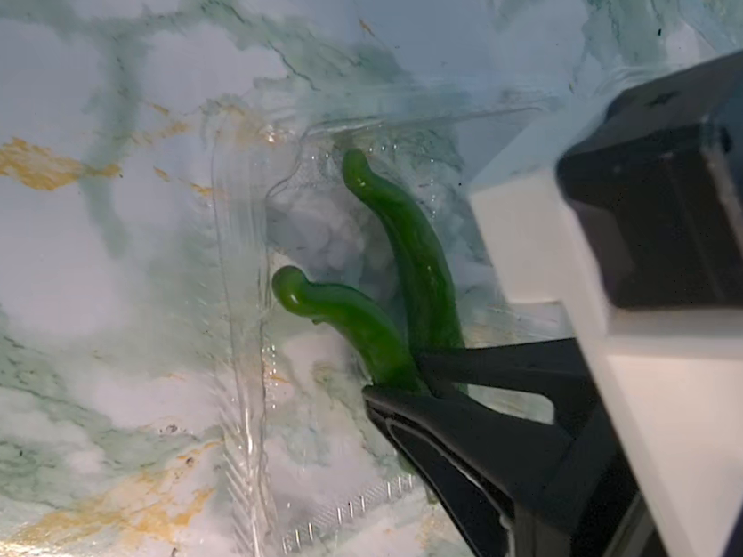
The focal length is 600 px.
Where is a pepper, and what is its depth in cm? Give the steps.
Pixel: (327, 302)
Edge pixels: (284, 267), (423, 384)
Apparent size = √((423 − 284)² + (384 − 267)²) = 182 px
Real size ≈ 6.3 cm
Distance = focal length × real size / apparent size = 600 × 6.3 / 182 = 20.8 cm
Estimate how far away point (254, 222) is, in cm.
20.0
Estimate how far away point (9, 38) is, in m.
0.154
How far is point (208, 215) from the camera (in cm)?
19.1
